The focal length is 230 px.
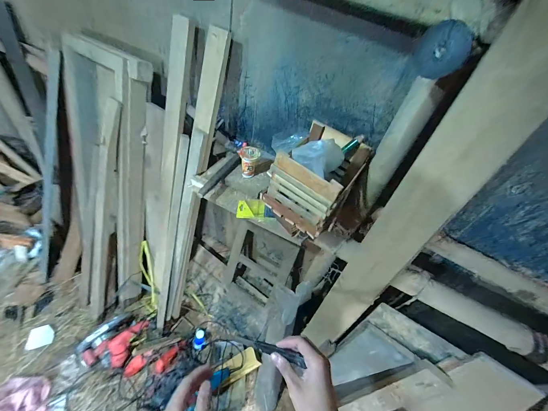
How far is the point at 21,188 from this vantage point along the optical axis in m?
1.83

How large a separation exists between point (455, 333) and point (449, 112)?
2.145 ft

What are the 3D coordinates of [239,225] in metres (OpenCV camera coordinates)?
(-0.189, 0.111, 1.253)

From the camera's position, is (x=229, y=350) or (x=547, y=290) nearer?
(x=547, y=290)

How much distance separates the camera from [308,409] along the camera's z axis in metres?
0.32

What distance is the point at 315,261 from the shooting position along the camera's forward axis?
0.97 meters

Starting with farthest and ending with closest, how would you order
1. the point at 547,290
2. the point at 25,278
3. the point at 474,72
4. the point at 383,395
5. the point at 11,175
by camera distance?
the point at 11,175 > the point at 25,278 > the point at 383,395 > the point at 547,290 > the point at 474,72

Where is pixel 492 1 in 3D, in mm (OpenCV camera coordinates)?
(327, -306, 344)

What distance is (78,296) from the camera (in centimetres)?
138.7

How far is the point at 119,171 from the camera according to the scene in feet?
3.12

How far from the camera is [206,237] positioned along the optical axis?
1.59 meters

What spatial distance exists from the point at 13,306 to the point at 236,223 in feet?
4.59

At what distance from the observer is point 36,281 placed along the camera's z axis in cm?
146.1

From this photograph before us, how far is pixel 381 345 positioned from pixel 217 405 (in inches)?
34.43

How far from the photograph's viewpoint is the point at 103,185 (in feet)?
3.07

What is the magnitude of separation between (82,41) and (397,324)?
1.40m

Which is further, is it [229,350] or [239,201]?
[229,350]

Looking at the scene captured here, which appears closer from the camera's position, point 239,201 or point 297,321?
point 239,201

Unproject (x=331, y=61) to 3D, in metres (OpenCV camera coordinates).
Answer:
(0.156, -0.389, 0.621)

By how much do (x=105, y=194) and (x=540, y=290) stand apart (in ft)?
4.99

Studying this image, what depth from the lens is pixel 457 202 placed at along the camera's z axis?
1.460ft

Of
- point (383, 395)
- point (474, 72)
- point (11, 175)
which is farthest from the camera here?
point (11, 175)

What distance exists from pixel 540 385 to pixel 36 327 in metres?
2.12
